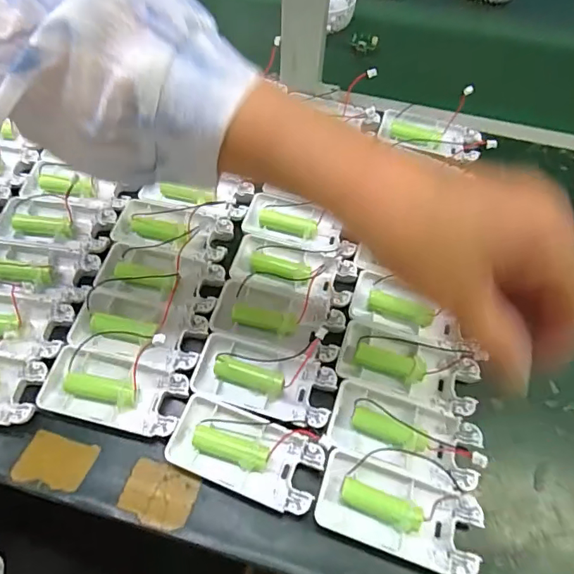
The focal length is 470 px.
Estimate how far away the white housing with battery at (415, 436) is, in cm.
30.3
